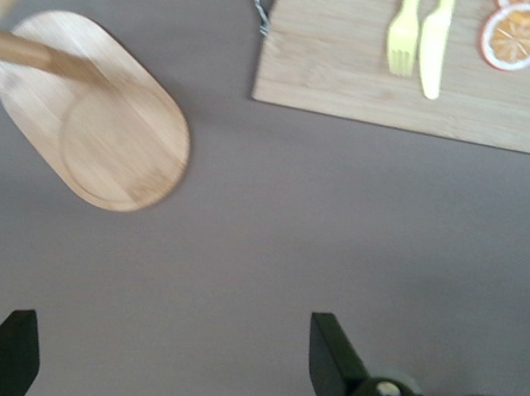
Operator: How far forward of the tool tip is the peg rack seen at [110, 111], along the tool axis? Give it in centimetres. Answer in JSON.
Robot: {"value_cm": 29.9}
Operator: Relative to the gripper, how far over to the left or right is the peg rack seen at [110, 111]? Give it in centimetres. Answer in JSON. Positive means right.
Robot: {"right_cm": -8.1}
